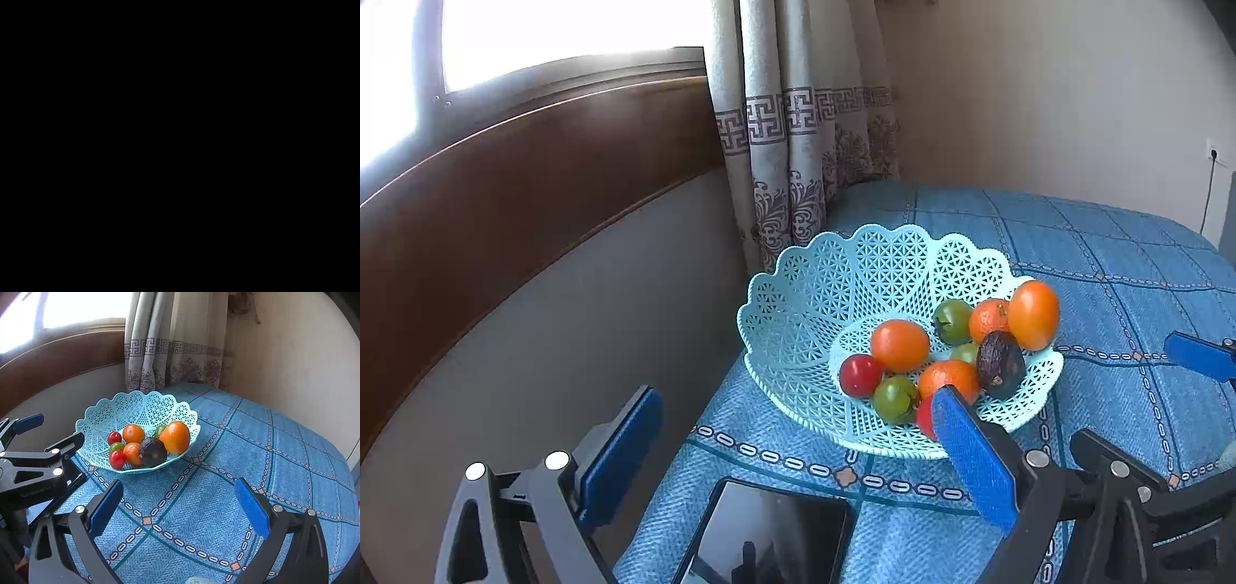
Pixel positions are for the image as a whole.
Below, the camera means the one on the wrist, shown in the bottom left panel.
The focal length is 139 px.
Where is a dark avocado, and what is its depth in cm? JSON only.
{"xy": [152, 451], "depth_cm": 17.6}
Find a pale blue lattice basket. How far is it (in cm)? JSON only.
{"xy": [112, 411], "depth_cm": 27.3}
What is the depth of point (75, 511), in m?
0.057
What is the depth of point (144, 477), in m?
0.196
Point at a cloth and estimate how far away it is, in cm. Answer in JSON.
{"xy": [281, 449], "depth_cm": 26.9}
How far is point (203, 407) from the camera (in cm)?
37.5
